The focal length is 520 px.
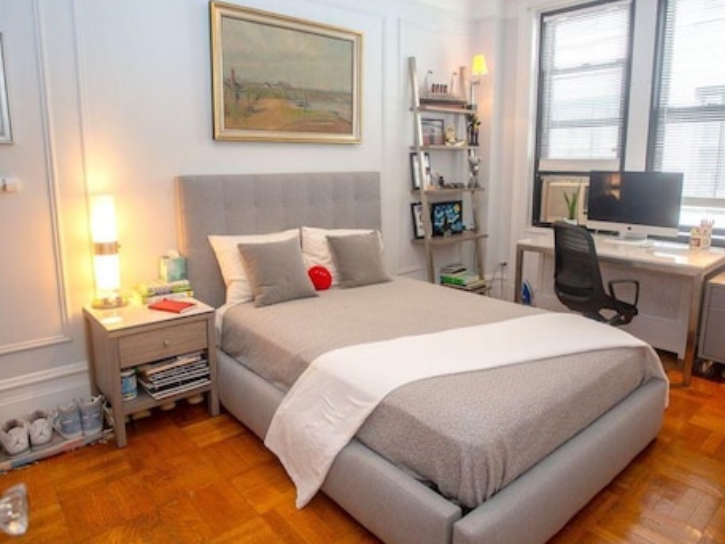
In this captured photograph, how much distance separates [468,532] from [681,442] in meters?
1.65

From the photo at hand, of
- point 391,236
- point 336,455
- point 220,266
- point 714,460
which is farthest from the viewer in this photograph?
point 391,236

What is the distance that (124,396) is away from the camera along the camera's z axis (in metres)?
2.61

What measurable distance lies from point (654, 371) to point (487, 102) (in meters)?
2.82

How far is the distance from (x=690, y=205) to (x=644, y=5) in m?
1.48

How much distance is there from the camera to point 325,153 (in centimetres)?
368

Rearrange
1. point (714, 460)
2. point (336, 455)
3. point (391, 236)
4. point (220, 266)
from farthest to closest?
point (391, 236), point (220, 266), point (714, 460), point (336, 455)

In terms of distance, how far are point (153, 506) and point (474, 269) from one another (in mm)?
3435

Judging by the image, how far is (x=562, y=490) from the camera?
6.06 ft

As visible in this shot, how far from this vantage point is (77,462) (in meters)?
2.48

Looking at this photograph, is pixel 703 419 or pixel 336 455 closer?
pixel 336 455

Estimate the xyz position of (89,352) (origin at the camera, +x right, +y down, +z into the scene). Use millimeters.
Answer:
(-1474, 431, 2852)

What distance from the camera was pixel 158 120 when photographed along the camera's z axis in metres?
2.91

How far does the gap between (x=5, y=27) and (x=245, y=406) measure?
82.7 inches

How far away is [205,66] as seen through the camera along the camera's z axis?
3.03 m

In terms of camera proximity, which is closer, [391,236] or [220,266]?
[220,266]

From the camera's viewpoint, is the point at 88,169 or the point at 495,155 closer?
the point at 88,169

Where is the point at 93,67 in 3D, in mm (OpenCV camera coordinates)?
(-1385, -1053, 2643)

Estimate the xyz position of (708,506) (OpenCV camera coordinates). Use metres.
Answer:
(1.41, 0.95, 2.14)

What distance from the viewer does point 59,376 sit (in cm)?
278

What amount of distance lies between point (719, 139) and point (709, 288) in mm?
1093

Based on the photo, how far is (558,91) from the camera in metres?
4.26

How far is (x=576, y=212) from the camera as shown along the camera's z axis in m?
4.15
